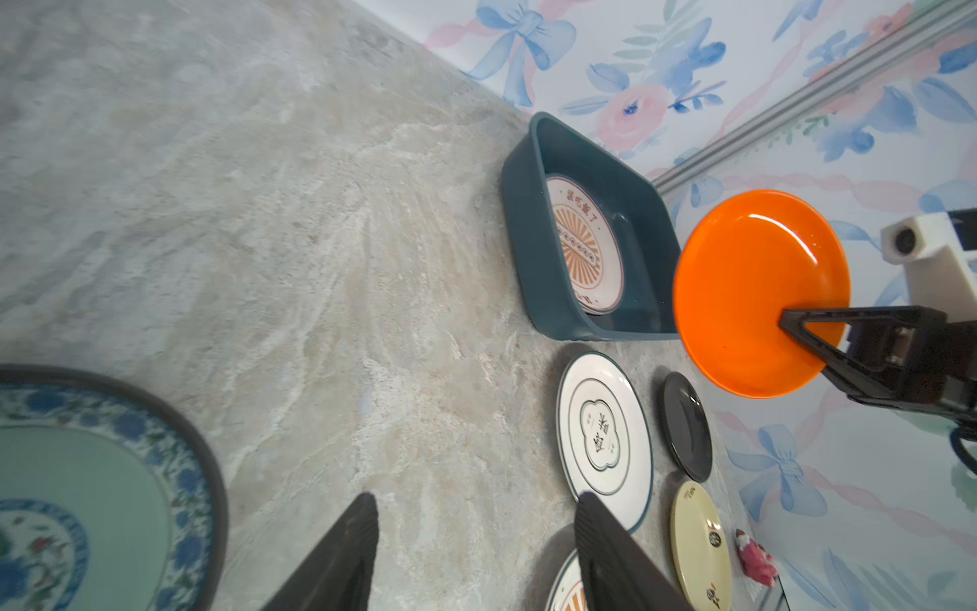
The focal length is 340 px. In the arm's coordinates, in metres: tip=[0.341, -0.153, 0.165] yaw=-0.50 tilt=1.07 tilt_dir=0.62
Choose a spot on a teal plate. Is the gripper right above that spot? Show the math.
Teal plate: pixel (79, 476)
Spot straight below the gripper: (322, 494)
Error right in the image ≈ -0.103 m
Error up in the image ≈ 0.007 m
Image right, in the arm's axes = (cos(yaw), sin(yaw)) = (cos(-0.50), sin(-0.50)) = (0.878, -0.479)
Image up, in the arm's axes = (-sin(yaw), cos(yaw)) = (0.479, 0.878)
Move = error right × image right + error up × image up = -0.103 × (0.878, -0.479) + 0.007 × (0.479, 0.878) = (-0.087, 0.055) m
Target = tip + move = (0.341, -0.153) + (-0.087, 0.055) = (0.254, -0.098) m
Distance to move = √((-0.087)² + 0.055²) = 0.103 m
Lined up (within 0.02 m)? 0.103 ≥ 0.02, so no
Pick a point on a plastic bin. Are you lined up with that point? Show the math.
Plastic bin: pixel (520, 227)
Spot straight below the gripper: (322, 494)
Error right in the image ≈ 0.149 m
Error up in the image ≈ 0.236 m
Image right, in the arm's axes = (cos(yaw), sin(yaw)) = (cos(-0.50), sin(-0.50)) = (0.878, -0.479)
Image up, in the arm's axes = (-sin(yaw), cos(yaw)) = (0.479, 0.878)
Move = error right × image right + error up × image up = 0.149 × (0.878, -0.479) + 0.236 × (0.479, 0.878) = (0.244, 0.136) m
Target = tip + move = (0.341, -0.153) + (0.244, 0.136) = (0.585, -0.017) m
Distance to move = √(0.244² + 0.136²) = 0.279 m
Lined up (within 0.02 m)? 0.279 ≥ 0.02, so no
